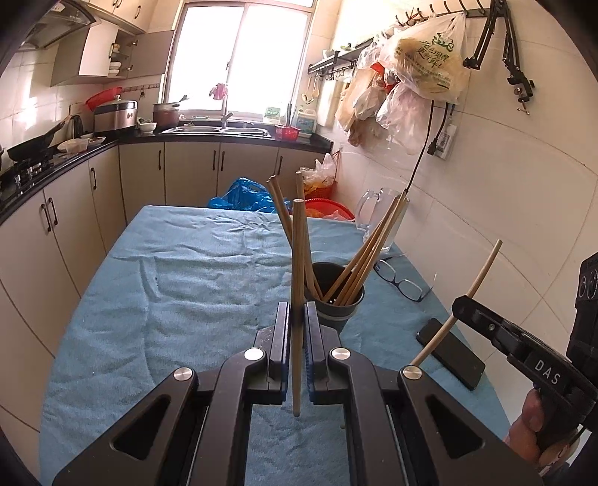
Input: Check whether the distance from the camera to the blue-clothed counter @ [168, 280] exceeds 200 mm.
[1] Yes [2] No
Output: [1] Yes
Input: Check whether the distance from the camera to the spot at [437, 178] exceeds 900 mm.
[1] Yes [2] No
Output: [2] No
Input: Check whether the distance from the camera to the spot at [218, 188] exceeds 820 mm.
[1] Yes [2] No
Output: [1] Yes
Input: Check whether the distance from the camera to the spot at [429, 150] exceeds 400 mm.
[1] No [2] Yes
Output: [2] Yes
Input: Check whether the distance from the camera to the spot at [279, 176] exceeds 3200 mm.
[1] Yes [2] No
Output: [2] No
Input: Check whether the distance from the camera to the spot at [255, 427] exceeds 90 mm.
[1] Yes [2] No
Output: [1] Yes
